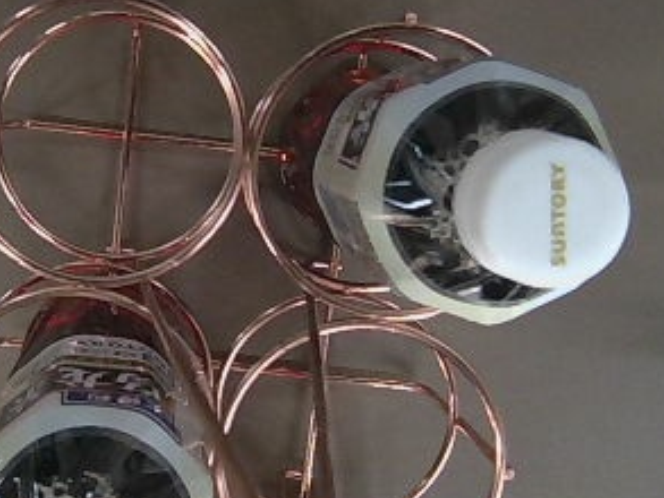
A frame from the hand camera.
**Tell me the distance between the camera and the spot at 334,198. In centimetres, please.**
29.0 cm

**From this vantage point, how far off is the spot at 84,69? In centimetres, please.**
40.5 cm

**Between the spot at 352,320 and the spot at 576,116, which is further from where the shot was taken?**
The spot at 352,320

